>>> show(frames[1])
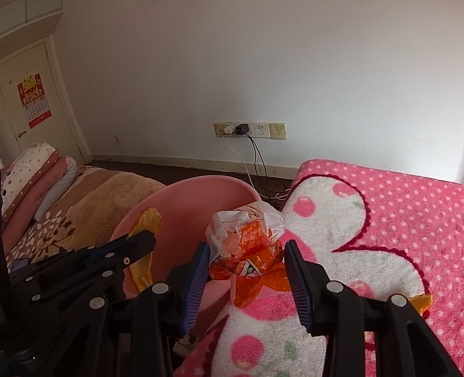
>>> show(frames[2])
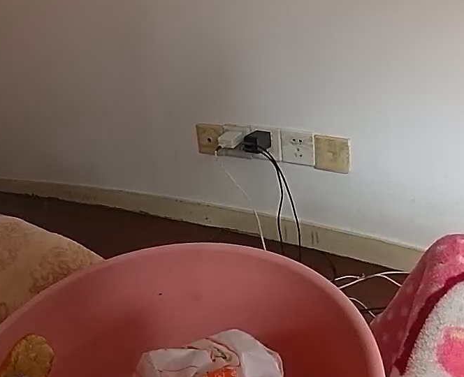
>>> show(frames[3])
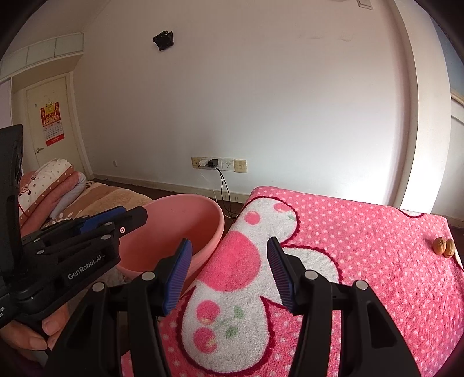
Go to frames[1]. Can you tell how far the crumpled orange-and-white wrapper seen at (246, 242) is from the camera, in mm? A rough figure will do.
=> It's about 118 mm away.
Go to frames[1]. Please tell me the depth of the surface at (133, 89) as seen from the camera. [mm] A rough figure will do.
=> Roughly 1422 mm from the viewpoint.
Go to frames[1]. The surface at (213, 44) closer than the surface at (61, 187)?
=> no
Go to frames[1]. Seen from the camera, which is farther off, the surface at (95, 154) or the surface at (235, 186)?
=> The surface at (95, 154) is further away.
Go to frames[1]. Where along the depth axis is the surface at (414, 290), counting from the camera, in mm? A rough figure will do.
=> I'd say 140 mm.
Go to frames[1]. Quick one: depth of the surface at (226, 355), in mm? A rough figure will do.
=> It's about 146 mm away.
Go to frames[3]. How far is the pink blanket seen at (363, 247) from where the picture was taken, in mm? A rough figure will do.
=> 227 mm from the camera.
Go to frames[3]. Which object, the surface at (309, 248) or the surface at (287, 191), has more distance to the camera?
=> The farther one is the surface at (287, 191).
